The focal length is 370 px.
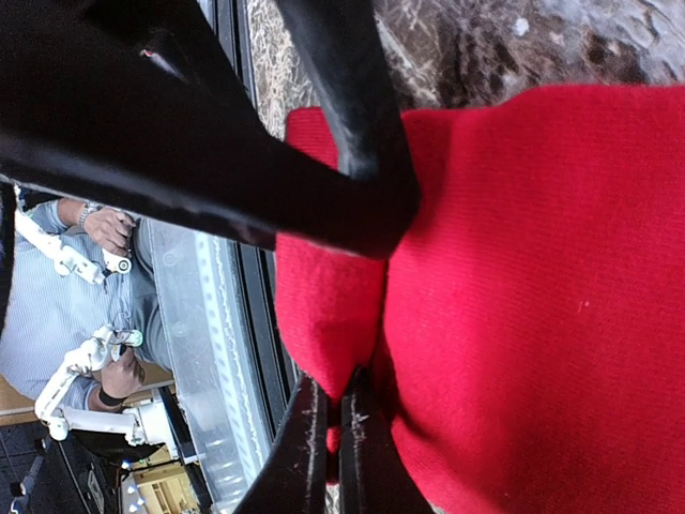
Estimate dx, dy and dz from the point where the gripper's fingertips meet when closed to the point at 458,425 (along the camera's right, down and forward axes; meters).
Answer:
(0.024, 0.003, -0.016)

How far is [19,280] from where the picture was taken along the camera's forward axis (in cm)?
71.5

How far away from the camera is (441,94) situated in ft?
0.208

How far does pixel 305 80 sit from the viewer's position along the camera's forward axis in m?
0.103

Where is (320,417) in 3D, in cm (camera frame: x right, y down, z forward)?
(-0.2, 2.8, 6.0)

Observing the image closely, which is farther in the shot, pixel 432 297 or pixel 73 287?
pixel 73 287

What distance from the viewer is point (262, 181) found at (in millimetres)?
40

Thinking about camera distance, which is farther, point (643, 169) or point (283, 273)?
point (283, 273)

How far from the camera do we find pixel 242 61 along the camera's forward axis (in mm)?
144

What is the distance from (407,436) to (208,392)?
258mm

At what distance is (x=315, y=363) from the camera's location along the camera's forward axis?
0.241 feet

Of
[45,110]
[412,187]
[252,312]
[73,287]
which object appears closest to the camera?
[45,110]

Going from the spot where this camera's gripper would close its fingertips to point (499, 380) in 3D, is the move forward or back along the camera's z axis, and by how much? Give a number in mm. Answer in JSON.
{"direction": "back", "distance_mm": 25}

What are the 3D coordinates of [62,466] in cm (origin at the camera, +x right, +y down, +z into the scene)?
(-217.4, 168.1, 207.9)

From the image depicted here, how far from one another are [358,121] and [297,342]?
1.81 inches

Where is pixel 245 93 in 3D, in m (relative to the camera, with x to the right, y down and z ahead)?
(-0.020, -0.039, 0.079)

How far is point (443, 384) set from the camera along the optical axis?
0.067m

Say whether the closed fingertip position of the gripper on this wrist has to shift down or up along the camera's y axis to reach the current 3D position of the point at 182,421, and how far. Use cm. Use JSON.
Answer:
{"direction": "down", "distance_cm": 30.7}

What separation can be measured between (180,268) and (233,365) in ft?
0.463

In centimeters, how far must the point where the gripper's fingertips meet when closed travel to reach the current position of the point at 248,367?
11.8

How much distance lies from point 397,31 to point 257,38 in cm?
8.6

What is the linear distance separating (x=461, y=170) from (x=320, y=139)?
1.11 inches

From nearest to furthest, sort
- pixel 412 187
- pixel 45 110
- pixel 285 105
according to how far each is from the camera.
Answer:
pixel 45 110, pixel 412 187, pixel 285 105

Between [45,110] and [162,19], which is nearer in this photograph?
[45,110]

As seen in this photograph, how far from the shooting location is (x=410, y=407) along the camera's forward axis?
3.00 inches

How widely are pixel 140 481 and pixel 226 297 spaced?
131.36 inches

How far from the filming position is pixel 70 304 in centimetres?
76.4
